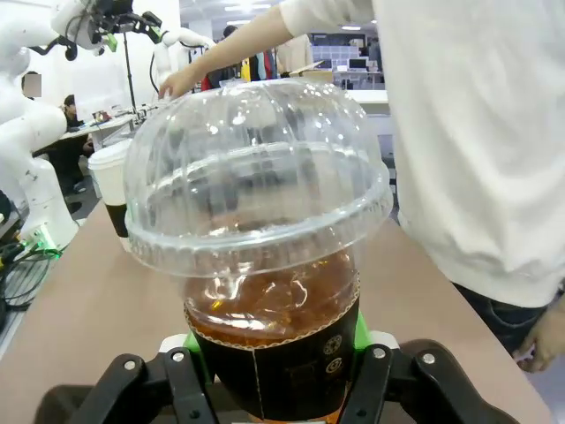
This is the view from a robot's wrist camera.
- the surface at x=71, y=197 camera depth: 122.6 inches
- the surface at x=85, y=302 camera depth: 14.6 inches
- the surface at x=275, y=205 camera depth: 3.2 inches
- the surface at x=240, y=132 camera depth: 3.2 inches
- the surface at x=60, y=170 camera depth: 106.9 inches
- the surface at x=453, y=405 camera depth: 2.7 inches
